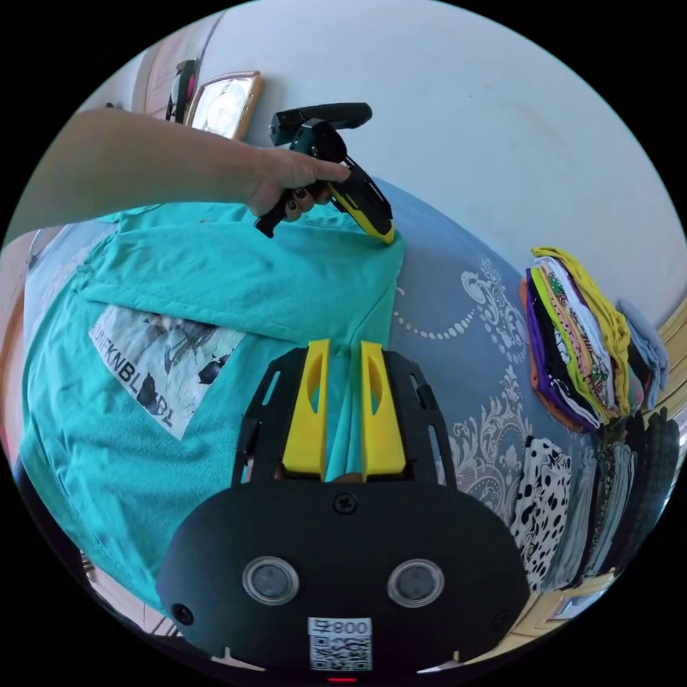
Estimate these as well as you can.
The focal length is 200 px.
[INFO] range to point 442,222: 58.5 centimeters
[INFO] point 345,302–point 479,271 distance: 47.7 centimeters
[INFO] distance from camera to point 366,302: 32.2 centimeters
[INFO] camera range to point 505,236: 59.2 centimeters
[INFO] nearest pick (point 325,301, point 479,271): point 325,301
[INFO] dist point 366,302 to point 442,222: 55.1 centimeters
[INFO] point 391,341 z distance from camera: 30.3 centimeters
